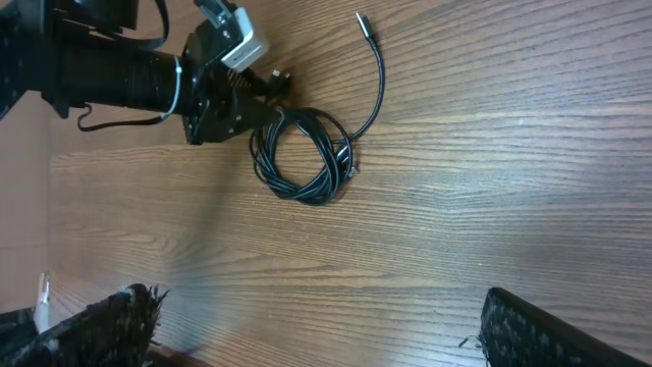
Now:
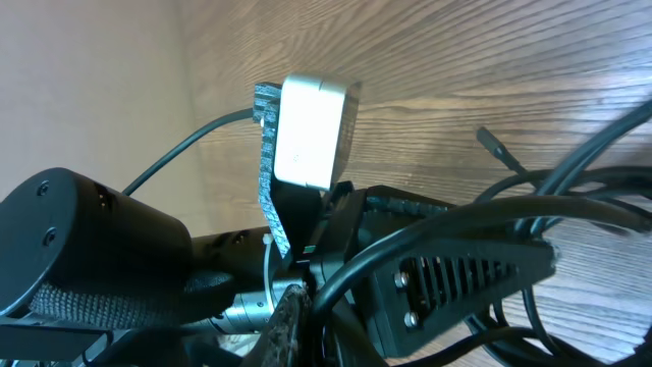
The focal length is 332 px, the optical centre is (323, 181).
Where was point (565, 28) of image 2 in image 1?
[352, 94]
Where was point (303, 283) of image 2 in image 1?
moved
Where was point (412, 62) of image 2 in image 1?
hidden
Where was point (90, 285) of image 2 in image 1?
moved
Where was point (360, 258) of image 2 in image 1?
moved
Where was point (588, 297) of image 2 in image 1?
[367, 282]
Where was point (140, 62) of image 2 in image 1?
out of view
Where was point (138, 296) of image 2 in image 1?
moved
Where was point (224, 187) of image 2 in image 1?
[74, 215]
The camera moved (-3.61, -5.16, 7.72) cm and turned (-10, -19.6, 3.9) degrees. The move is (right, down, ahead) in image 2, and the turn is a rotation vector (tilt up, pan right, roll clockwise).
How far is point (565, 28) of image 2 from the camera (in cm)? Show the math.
Same point in image 1: (352, 94)
Lens distortion: small
With the camera's turn undone = (352, 94) rotated by (10, 19.6, -3.9) degrees = (472, 9)
Parallax in x = 472 - 565 = -93 px
Pixels from centre = 472 - 323 = 149 px
Depth = (focal length · move right - pixels from centre · move ahead) / parallax = (332 · (-3.61) - 149 · 7.72) / (-93) = (-1198.52 - 1150.28) / (-93) = -2348.8 / (-93) = 25.3 cm
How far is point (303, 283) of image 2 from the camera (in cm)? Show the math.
Same point in image 1: it moved, so can't triangulate
Depth ≈ 12.1 cm
